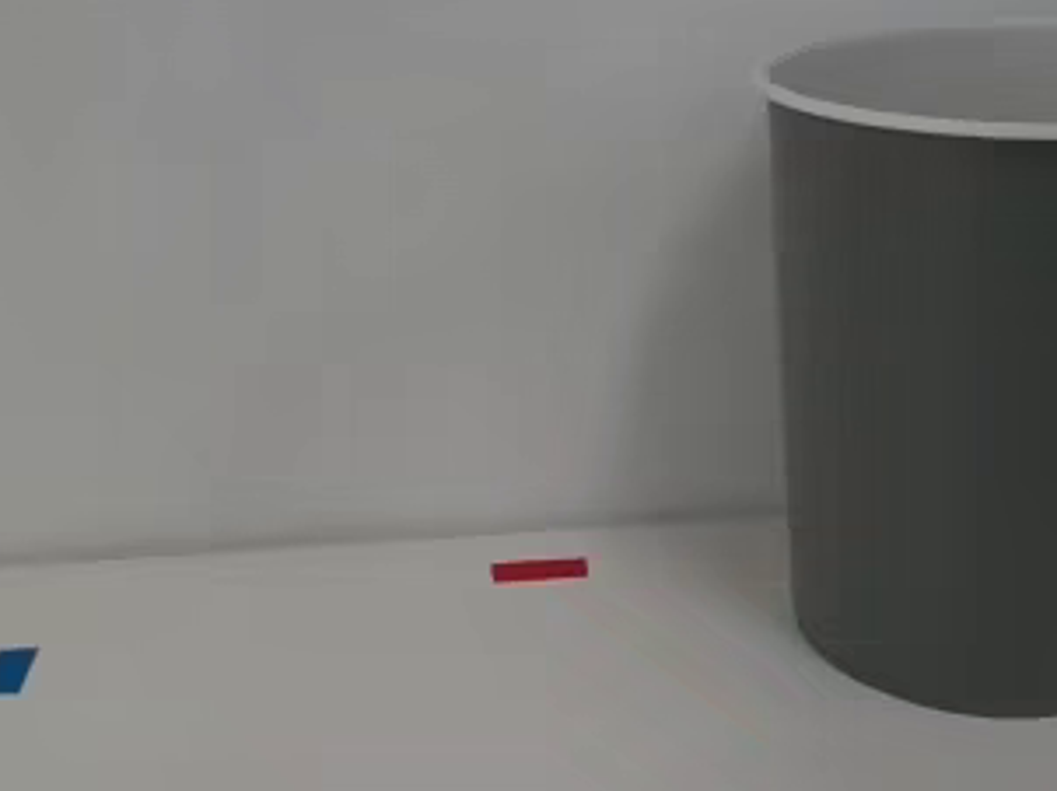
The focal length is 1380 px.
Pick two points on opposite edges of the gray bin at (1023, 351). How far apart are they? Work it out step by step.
True size ≈ 27.9 cm
Opposite edges: (1046, 26), (1046, 712)
Size in pixels = 712 − 26 = 686 px
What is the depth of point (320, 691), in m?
0.573
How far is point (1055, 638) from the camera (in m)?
0.510
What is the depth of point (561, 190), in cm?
60.3
